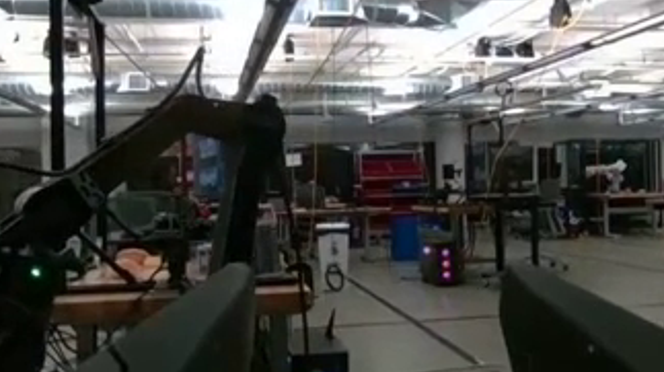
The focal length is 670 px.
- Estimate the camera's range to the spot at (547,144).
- 605.6 cm.
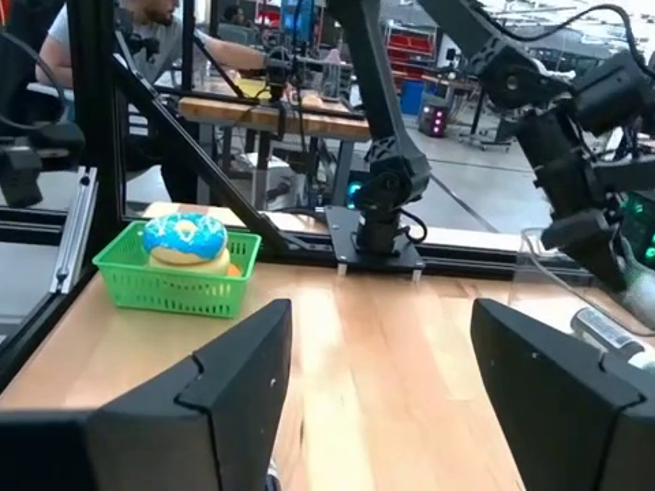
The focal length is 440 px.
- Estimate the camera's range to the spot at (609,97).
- 41.8 cm.
